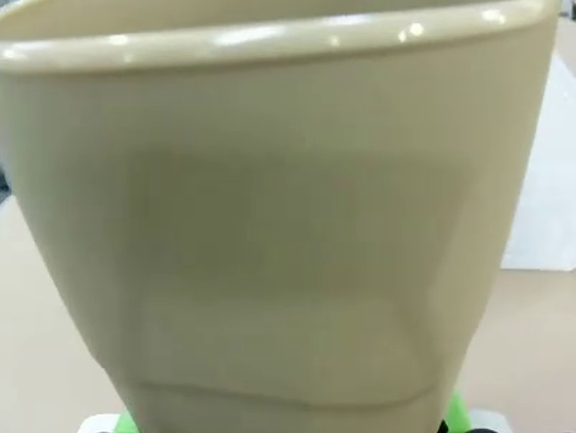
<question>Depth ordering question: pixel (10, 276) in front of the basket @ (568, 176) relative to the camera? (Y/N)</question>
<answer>N</answer>
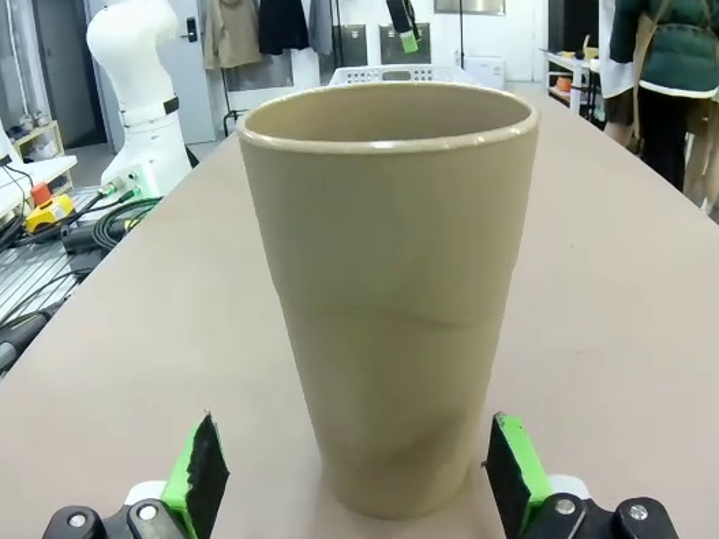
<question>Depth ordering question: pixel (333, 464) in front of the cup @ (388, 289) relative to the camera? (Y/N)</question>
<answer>N</answer>
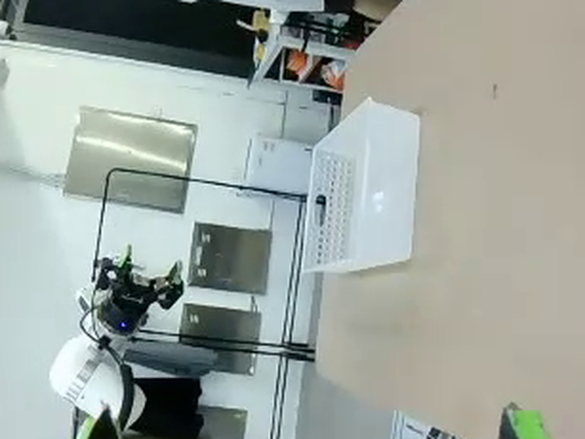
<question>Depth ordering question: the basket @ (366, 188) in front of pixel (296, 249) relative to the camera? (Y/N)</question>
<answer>Y</answer>
